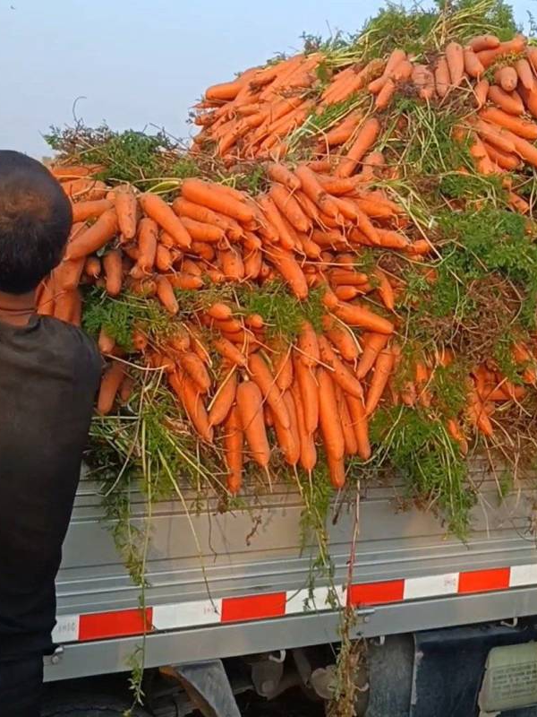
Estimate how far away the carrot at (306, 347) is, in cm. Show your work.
Opposite edges: (303, 322), (311, 367)
Real span ≈ 13.4 cm
Span in the image = √((311 - 303)² + (367 - 322)²) = 46 px
Focal length ≈ 970 px
Depth = focal length · real span / span in the image = 970 · 13.4 / 46 = 282.6 cm
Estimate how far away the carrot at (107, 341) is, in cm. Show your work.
Opposite edges: (104, 329), (104, 354)
Real span ≈ 6.8 cm
Span in the image = 354 - 329 = 25 px
Depth = focal length · real span / span in the image = 970 · 6.8 / 25 = 263.8 cm
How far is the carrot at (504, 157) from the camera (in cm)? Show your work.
Opposite edges: (484, 146), (521, 161)
Real span ≈ 14.6 cm
Span in the image = √((521 - 484)² + (161 - 146)²) = 40 px
Depth = focal length · real span / span in the image = 970 · 14.6 / 40 = 354.1 cm
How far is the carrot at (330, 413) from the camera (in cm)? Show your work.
Opposite edges: (319, 368), (336, 458)
Real span ≈ 27.4 cm
Span in the image = √((336 - 319)² + (458 - 368)²) = 92 px
Depth = focal length · real span / span in the image = 970 · 27.4 / 92 = 288.9 cm
